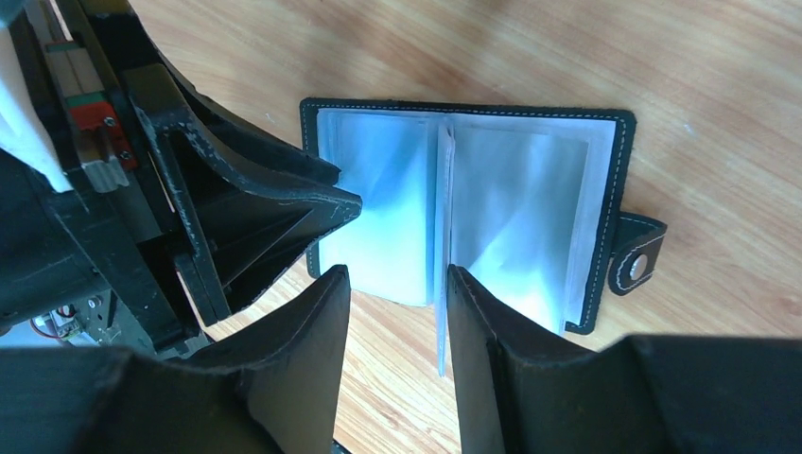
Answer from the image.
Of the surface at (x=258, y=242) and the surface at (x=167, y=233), the surface at (x=258, y=242) is lower.
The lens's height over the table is 18.6 centimetres.
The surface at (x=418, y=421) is 0.0 centimetres above the table.
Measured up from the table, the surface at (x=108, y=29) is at 10.6 centimetres.
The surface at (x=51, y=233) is 13.4 centimetres above the table.
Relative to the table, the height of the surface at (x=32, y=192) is 13.4 centimetres.
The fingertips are 6.8 centimetres off the table.
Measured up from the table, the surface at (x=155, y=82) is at 11.7 centimetres.
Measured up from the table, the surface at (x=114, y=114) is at 12.7 centimetres.
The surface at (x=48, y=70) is 12.7 centimetres above the table.
